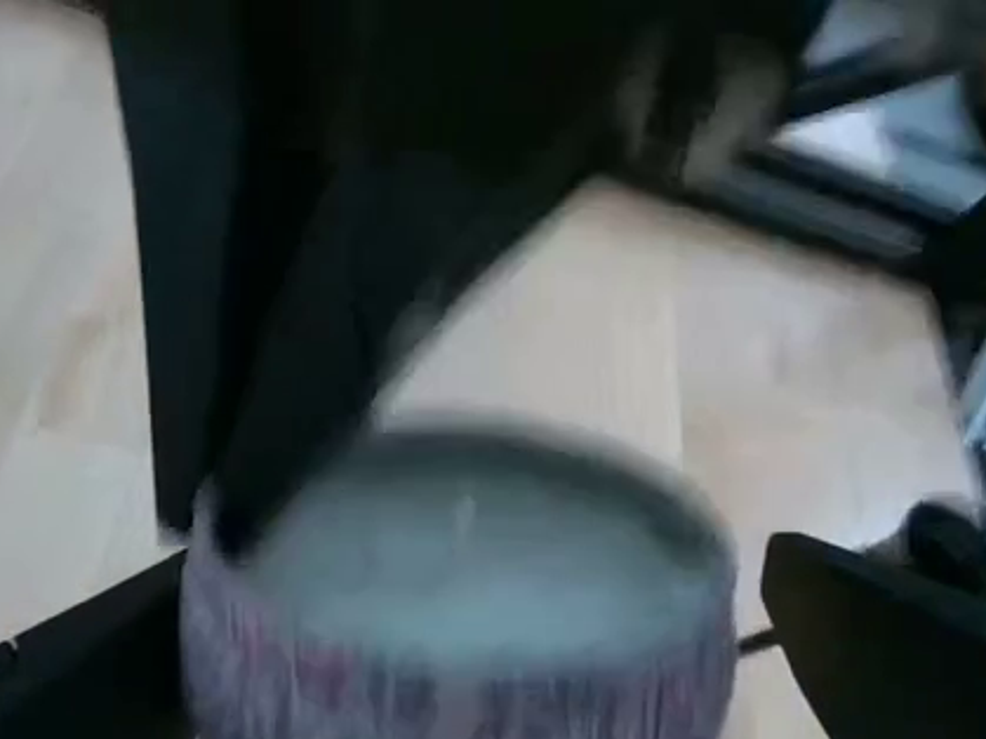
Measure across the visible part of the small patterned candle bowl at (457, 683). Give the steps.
Physical size ≈ 6.0 cm
Edges: (182, 637), (733, 637)
Size in the image = 733 - 182 = 551 px
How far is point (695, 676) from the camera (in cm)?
7.7
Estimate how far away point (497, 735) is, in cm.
6.8
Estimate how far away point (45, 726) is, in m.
0.065
